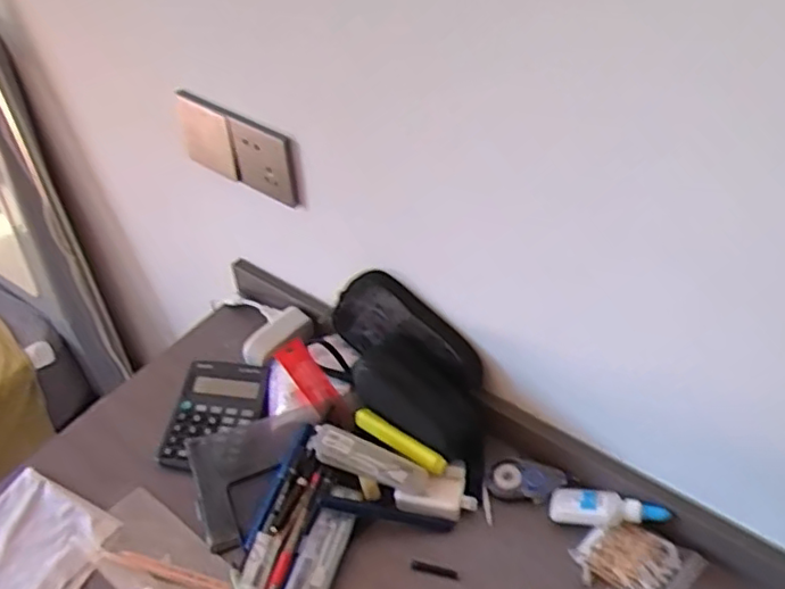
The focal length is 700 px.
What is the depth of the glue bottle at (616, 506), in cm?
69.4
